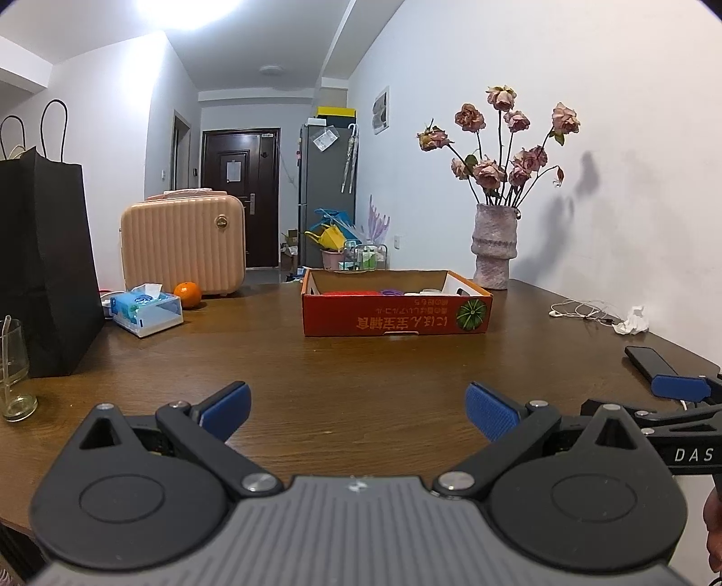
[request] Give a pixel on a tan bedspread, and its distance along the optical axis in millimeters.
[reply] not in the image
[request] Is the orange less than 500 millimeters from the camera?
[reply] no
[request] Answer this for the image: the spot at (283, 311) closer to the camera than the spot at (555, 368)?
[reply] no
